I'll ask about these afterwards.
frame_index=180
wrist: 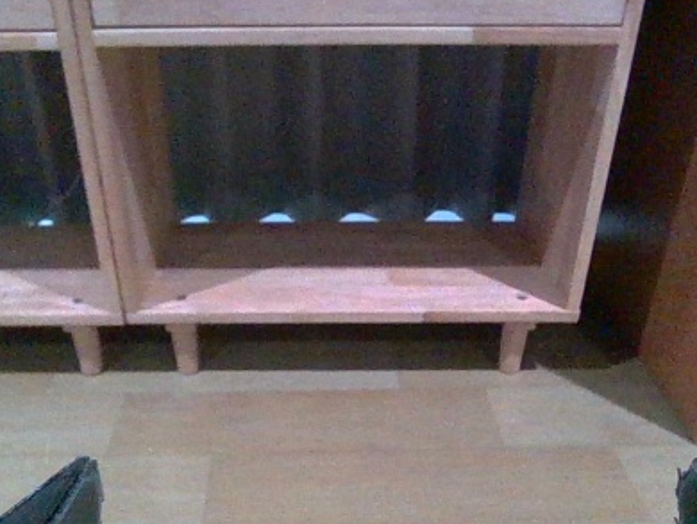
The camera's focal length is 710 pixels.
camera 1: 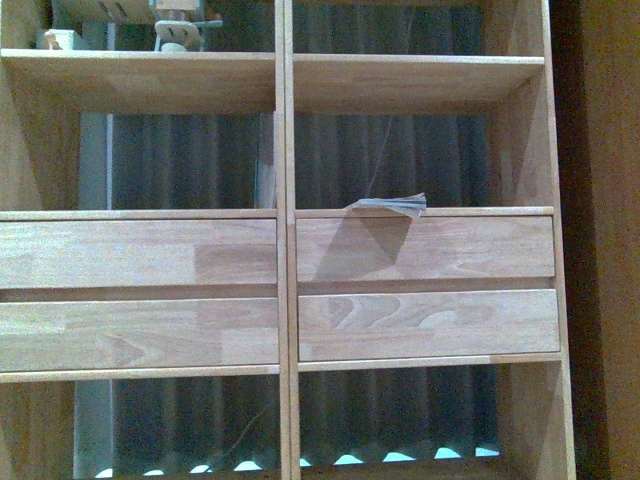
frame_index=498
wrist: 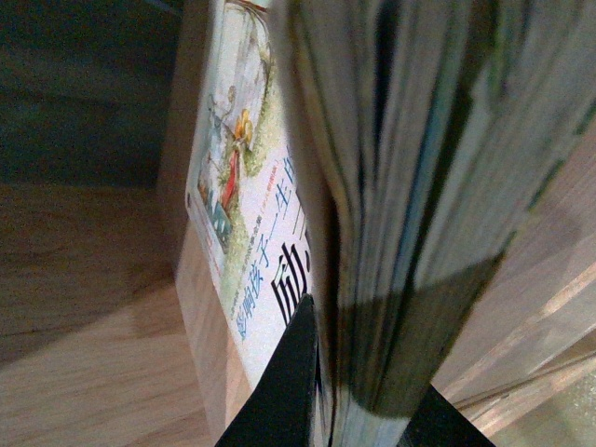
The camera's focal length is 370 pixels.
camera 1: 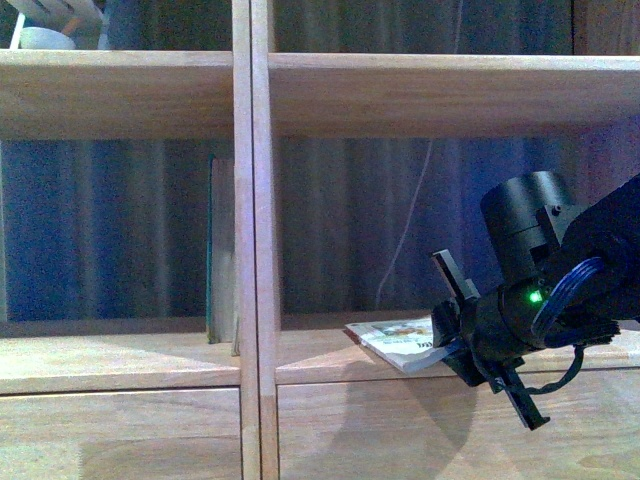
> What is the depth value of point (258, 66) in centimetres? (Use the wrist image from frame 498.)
About 13.3 cm from the camera.
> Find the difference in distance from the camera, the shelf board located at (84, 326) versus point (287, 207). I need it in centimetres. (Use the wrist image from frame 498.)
About 14.3 cm.
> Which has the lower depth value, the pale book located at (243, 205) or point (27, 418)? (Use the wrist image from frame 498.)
the pale book located at (243, 205)
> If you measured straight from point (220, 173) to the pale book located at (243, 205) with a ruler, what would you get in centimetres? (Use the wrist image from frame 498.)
Roughly 3.3 cm.
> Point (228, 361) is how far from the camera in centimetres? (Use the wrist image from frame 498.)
20.5 cm from the camera.
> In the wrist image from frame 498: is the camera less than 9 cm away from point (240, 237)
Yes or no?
No
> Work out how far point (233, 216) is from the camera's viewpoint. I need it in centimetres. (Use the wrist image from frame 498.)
It's 15.9 cm away.
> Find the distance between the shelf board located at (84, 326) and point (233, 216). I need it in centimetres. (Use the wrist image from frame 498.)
Around 17.5 cm.
